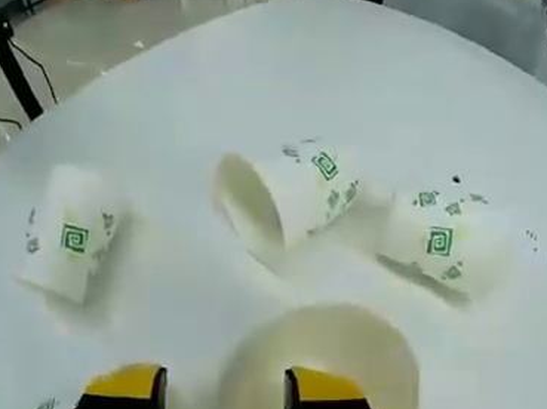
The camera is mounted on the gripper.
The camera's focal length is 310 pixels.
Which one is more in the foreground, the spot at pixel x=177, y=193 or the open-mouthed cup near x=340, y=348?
the open-mouthed cup near x=340, y=348
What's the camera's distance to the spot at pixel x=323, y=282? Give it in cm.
about 20.4 centimetres
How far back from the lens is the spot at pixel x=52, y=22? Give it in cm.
about 334.5 centimetres
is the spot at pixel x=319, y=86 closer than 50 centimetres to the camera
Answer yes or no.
yes
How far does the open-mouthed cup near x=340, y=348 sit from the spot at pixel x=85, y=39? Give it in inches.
about 143.4 inches
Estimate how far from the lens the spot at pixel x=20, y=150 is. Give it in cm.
about 29.0 centimetres
